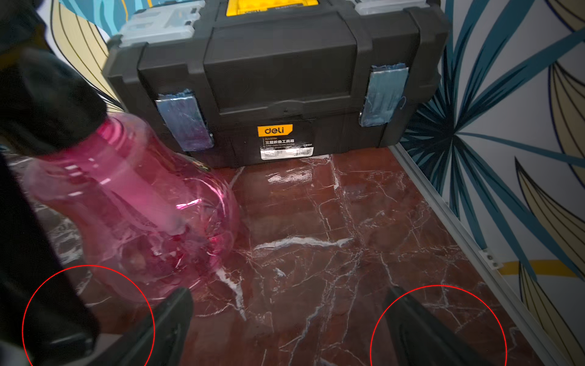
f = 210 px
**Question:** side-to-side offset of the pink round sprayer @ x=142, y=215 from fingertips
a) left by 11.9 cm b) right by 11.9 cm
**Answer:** a) left by 11.9 cm

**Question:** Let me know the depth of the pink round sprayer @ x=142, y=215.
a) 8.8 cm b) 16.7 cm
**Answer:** b) 16.7 cm

